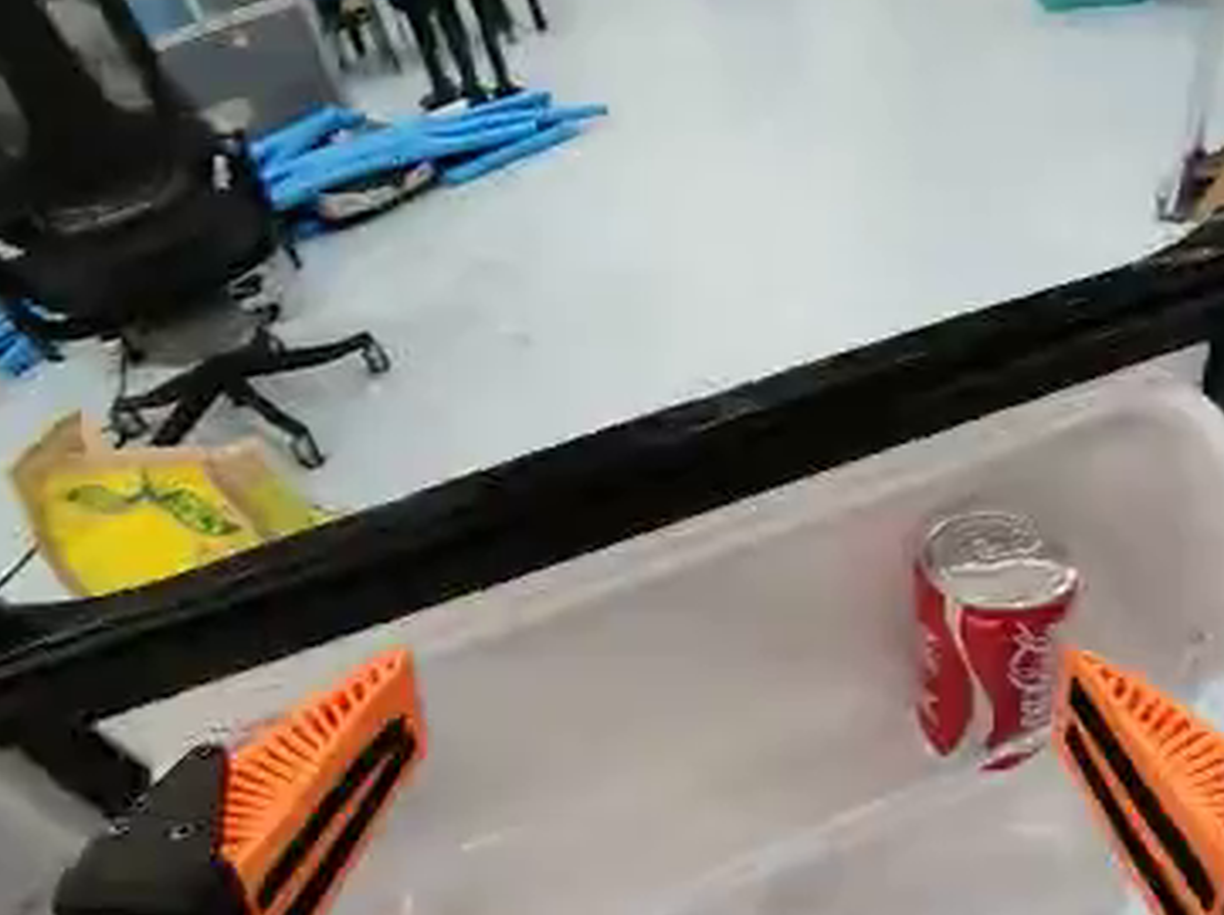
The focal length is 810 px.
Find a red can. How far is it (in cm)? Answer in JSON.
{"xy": [995, 587], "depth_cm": 28.0}
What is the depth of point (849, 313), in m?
1.897
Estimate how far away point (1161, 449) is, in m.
0.287
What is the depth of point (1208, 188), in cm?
200.1
